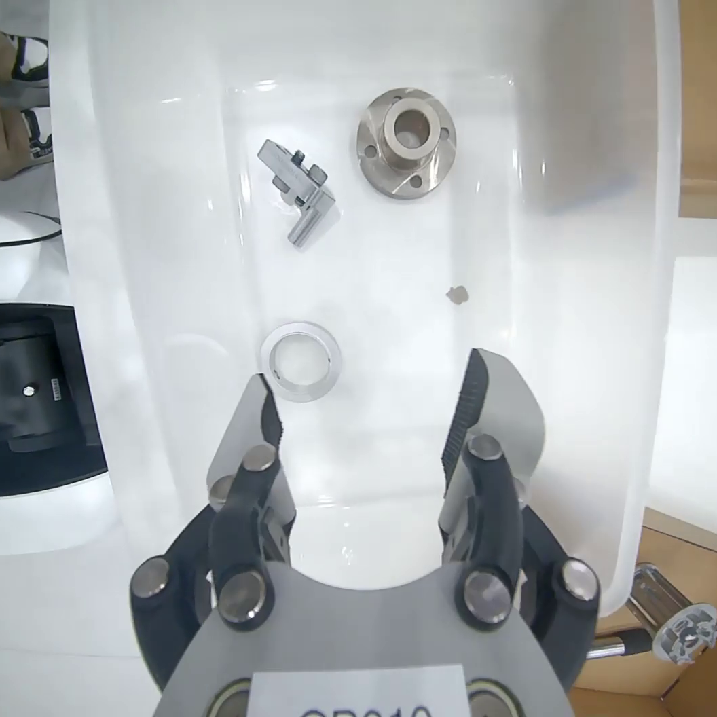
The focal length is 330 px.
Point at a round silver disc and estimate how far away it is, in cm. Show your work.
Position in the image: (419, 133)
Edges: (406, 87), (406, 198)
Apparent size = 198 - 87 = 111 px
Actual size ≈ 6.1 cm
Distance from the camera = focal length × actual size / apparent size = 330 × 6.1 / 111 = 18.1 cm
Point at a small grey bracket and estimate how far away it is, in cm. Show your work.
Position in the image: (301, 187)
Edges: (281, 194), (326, 177)
Apparent size = √((326 - 281)² + (194 - 177)²) = 48 px
Actual size ≈ 2.7 cm
Distance from the camera = focal length × actual size / apparent size = 330 × 2.7 / 48 = 18.6 cm
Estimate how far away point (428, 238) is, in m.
0.200
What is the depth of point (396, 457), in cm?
22.7
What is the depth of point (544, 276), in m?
0.207
